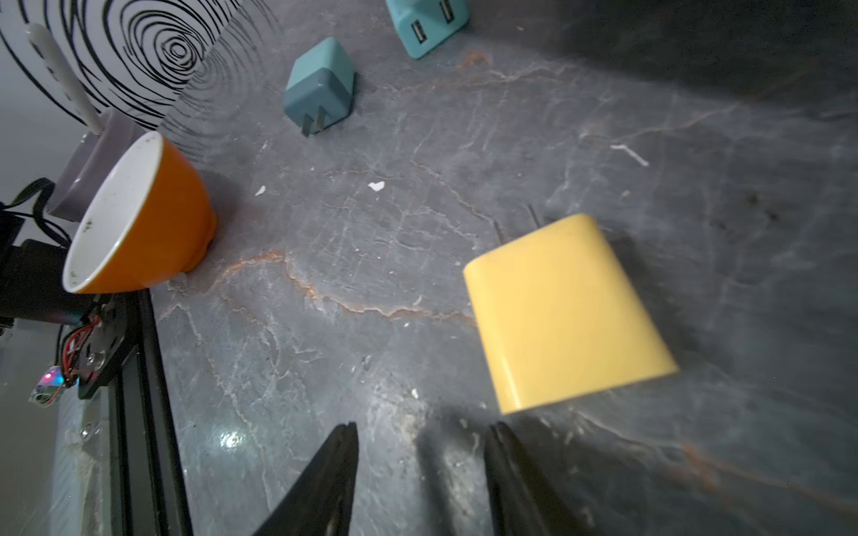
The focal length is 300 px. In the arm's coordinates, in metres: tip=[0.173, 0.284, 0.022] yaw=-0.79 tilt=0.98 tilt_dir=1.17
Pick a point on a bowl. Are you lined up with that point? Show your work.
Bowl: at (139, 218)
Where the gripper would land, going straight down: (443, 434)
Offset right in the picture ≈ -0.172 m
Offset up in the picture ≈ 0.106 m
Picture right, in the arm's axes = (cos(yaw), sin(yaw)) = (cos(-0.79), sin(-0.79)) = (0.704, -0.710)
Picture up, in the arm's axes = (-sin(yaw), cos(yaw)) = (0.710, 0.704)
Move = offset right × picture right + offset up × picture up = -0.172 × (0.704, -0.710) + 0.106 × (0.710, 0.704) = (-0.046, 0.197) m
Goal = tip + move = (0.173, 0.284) + (-0.046, 0.197) = (0.127, 0.481) m
Length of the move = √((-0.046)² + 0.197²) = 0.202 m
Lined up (within 0.02 m)? 0.202 ≥ 0.02, so no
